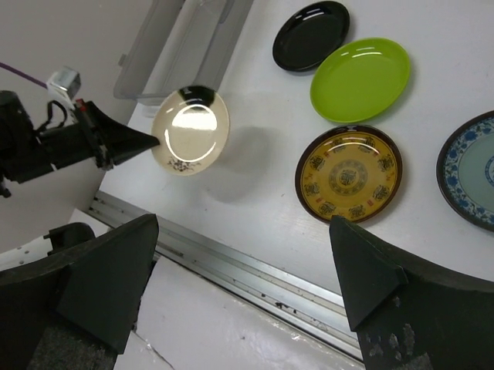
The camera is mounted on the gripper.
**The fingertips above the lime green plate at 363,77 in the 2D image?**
no

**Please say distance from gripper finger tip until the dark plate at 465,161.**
approximately 13.3 inches

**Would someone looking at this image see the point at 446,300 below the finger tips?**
yes

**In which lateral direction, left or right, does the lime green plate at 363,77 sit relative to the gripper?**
right

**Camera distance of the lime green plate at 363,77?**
approximately 18.6 inches

